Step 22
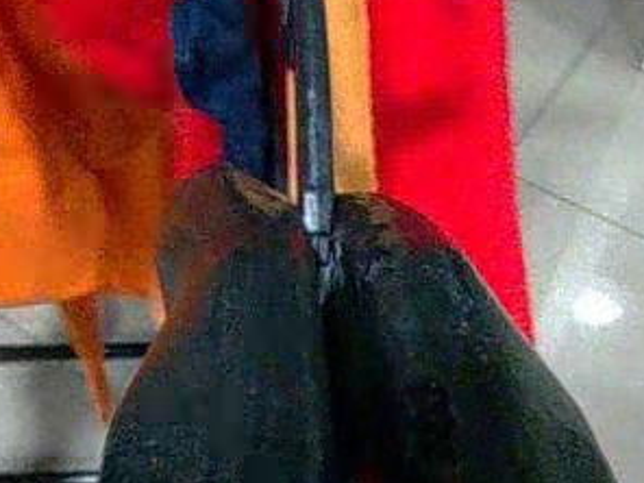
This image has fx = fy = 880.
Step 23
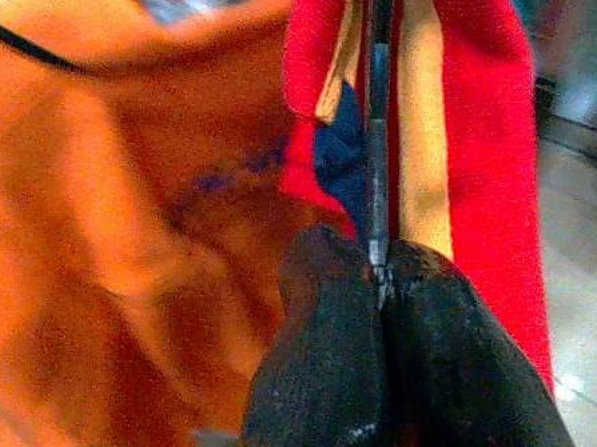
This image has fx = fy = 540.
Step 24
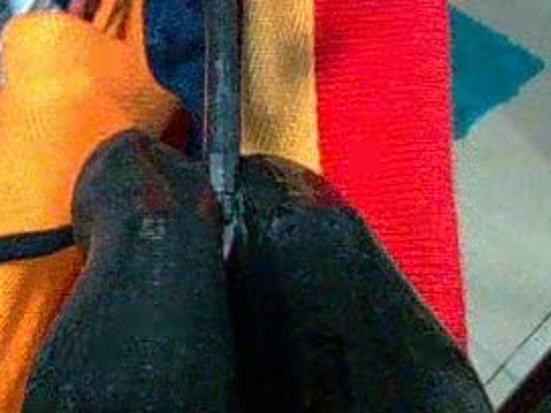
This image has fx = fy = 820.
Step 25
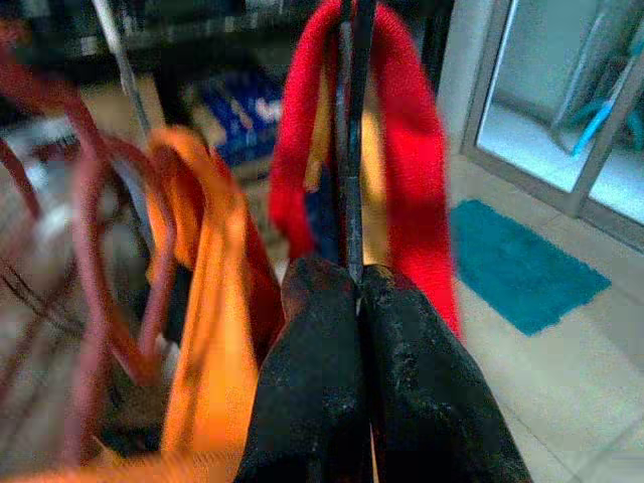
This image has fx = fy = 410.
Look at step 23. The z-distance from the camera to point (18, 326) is 0.246 m.
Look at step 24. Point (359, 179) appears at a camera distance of 0.124 m.
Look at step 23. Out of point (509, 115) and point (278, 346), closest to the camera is point (278, 346).
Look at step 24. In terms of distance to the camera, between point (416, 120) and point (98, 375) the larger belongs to point (416, 120).
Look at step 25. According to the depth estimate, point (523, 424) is 0.830 m from the camera.
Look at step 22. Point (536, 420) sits 0.066 m from the camera.
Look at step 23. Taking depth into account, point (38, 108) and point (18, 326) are 0.096 m apart.
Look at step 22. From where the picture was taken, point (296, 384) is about 0.065 m away.
